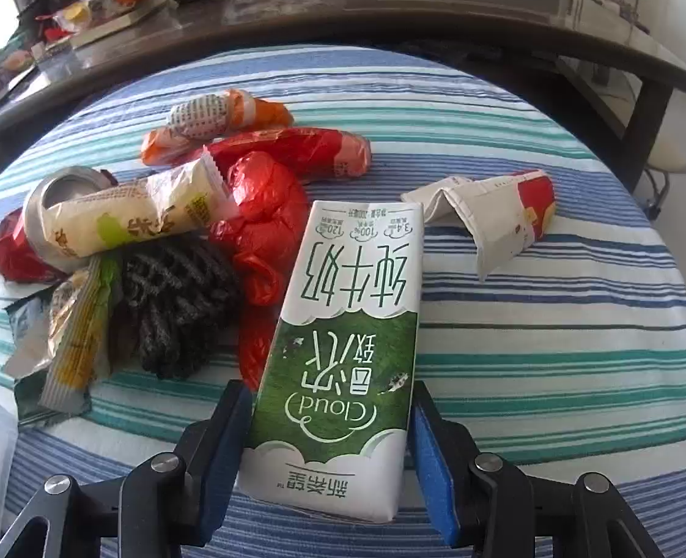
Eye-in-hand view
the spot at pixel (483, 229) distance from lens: 16.1 cm
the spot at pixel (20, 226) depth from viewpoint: 14.9 cm
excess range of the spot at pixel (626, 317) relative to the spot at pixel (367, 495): 7.1 cm
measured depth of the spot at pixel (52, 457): 12.8 cm
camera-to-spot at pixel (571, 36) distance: 34.6 cm
